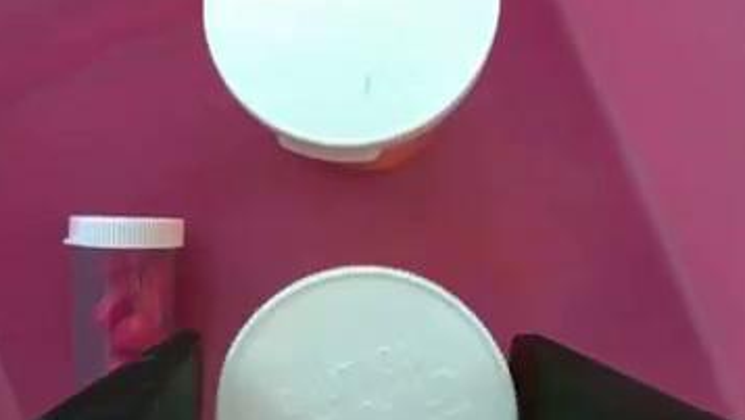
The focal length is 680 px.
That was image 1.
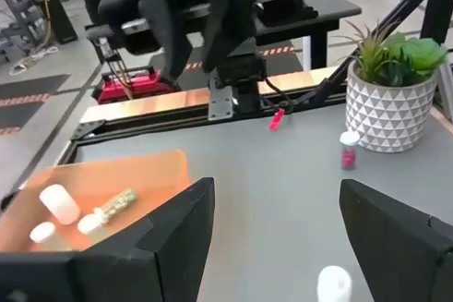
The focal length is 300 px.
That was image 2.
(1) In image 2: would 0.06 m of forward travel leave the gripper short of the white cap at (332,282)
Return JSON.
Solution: {"value": true}
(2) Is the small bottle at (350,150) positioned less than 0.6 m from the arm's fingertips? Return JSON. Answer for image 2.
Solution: {"value": true}
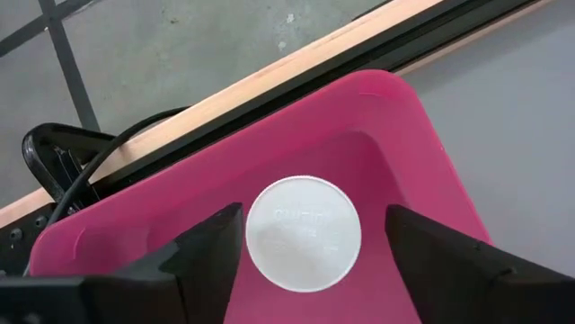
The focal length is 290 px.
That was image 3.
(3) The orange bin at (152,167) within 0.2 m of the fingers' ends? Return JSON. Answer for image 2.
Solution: {"value": false}
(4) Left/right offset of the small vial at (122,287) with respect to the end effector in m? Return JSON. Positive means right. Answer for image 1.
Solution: {"right_m": -0.052}
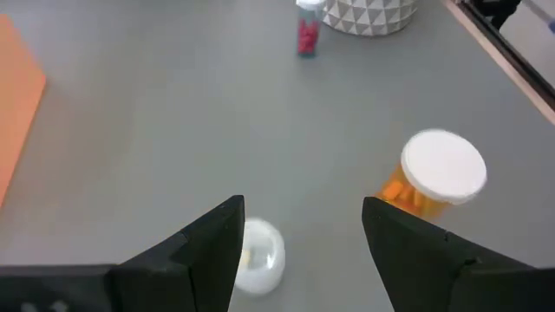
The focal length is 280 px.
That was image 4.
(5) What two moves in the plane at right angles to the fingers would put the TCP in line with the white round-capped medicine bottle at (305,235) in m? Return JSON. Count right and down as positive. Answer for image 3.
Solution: {"right_m": -0.004, "down_m": 0.008}
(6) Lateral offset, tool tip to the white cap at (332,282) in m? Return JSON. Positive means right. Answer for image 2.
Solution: {"right_m": 0.068}
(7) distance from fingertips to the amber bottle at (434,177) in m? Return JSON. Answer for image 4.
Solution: {"value_m": 0.091}
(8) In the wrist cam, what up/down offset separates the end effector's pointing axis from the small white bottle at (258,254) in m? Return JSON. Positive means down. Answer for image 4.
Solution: {"down_m": 0.034}
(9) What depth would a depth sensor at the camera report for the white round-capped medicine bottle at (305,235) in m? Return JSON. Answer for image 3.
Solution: {"value_m": 0.112}
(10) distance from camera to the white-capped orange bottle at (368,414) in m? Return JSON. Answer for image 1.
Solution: {"value_m": 0.095}
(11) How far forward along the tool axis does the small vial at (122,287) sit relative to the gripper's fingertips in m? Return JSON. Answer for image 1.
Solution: {"value_m": 0.051}
